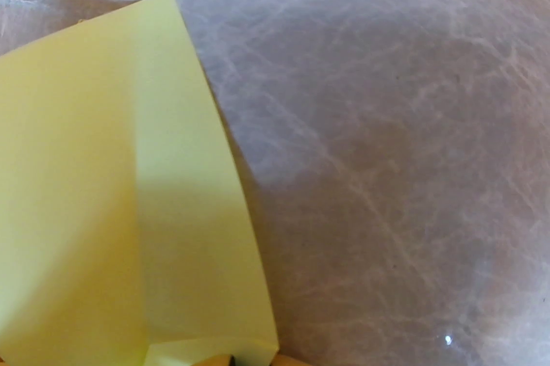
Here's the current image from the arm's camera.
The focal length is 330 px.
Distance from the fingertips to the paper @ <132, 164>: 2.6 inches.
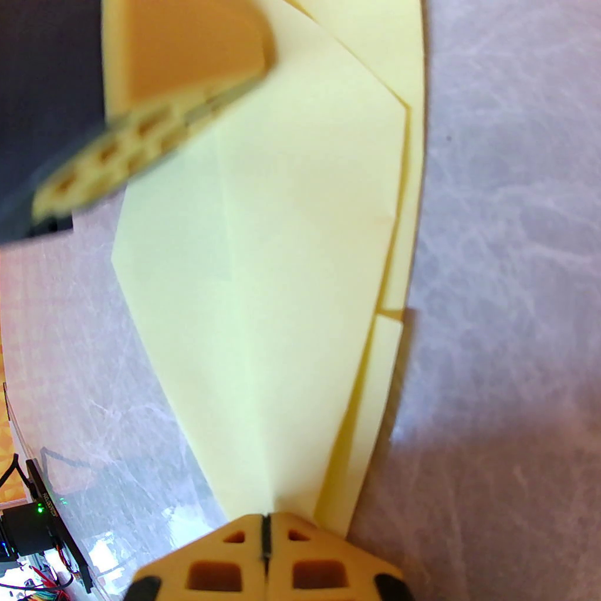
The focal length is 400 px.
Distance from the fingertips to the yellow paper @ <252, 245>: 2.6 inches.
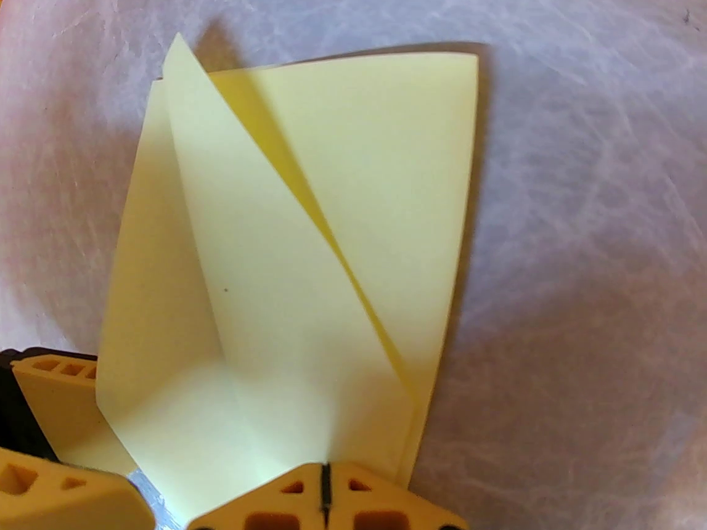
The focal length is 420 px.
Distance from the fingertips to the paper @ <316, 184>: 2.5 inches.
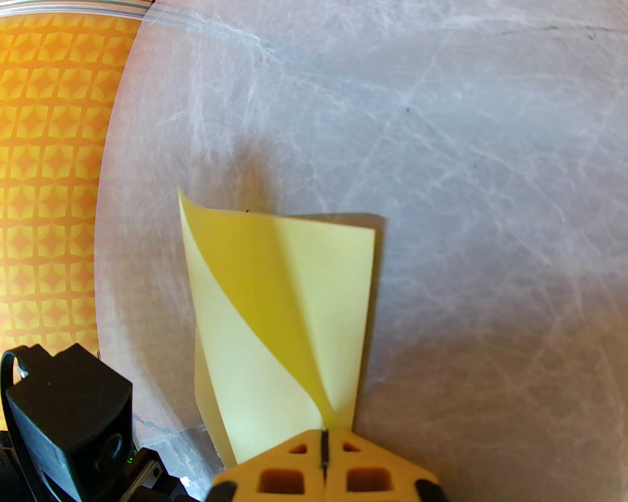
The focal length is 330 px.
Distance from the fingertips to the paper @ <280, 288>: 1.8 inches.
